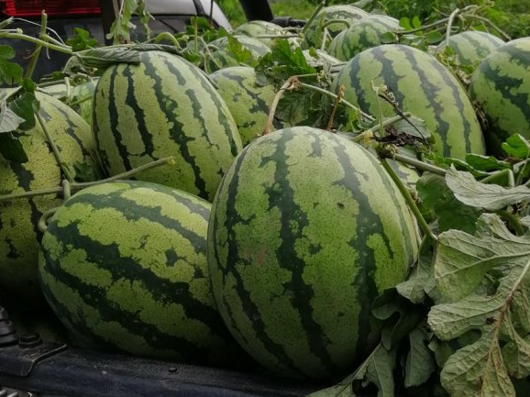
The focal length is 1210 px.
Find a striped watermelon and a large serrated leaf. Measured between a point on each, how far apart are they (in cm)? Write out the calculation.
Striped watermelon: at (306, 250), depth: about 131.3 cm
Large serrated leaf: at (504, 308), depth: about 123.1 cm
Offset across the image: about 20.9 cm
Depth offset = 131.3 - 123.1 = 8.2 cm
Total distance = sqrt(offset across the image^2 + depth offset^2) = sqrt(20.9^2 + 8.2^2) = 22.5 cm
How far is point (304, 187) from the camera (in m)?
1.335
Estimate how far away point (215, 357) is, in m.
1.454
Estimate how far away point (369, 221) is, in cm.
133.0
